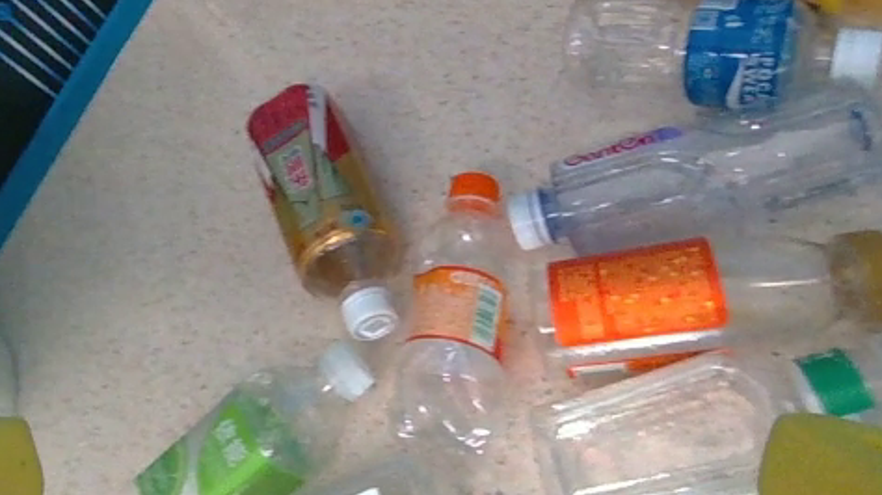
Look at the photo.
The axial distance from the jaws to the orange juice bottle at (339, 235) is 30 cm.
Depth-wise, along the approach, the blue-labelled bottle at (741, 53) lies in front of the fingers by 30 cm.
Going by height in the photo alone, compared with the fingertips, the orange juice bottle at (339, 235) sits higher.
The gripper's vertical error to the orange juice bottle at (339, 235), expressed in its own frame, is 14 cm down.
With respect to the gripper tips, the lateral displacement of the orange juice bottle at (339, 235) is 3 cm to the left.
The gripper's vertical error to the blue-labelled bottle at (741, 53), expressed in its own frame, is 3 cm down.
